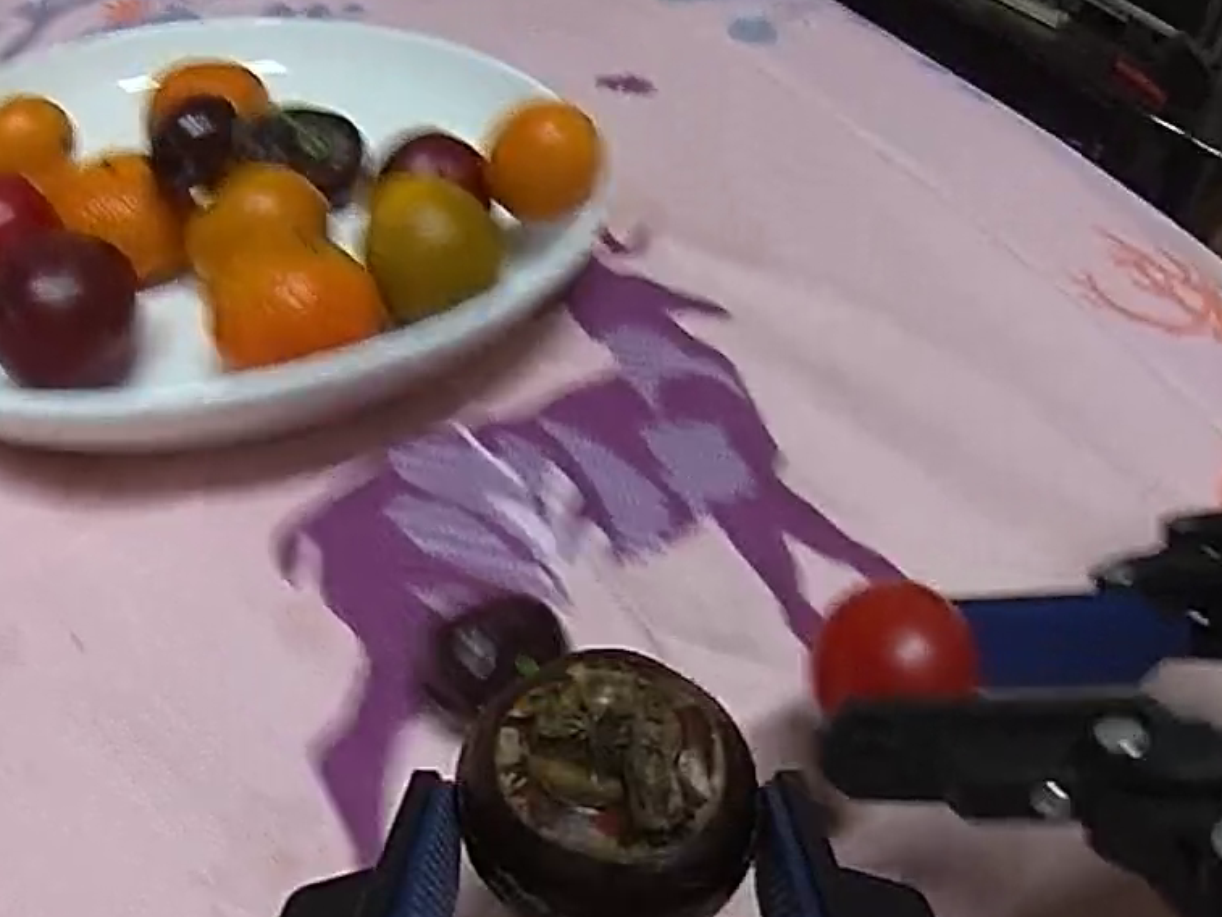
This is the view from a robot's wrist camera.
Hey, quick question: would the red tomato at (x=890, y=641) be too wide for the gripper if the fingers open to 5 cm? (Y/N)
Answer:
N.
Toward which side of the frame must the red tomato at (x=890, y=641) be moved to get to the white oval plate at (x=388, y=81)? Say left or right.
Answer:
Left.
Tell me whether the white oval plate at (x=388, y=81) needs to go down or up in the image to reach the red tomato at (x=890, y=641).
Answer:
Down.
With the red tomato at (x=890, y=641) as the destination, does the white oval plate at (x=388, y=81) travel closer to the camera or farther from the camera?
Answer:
Closer.
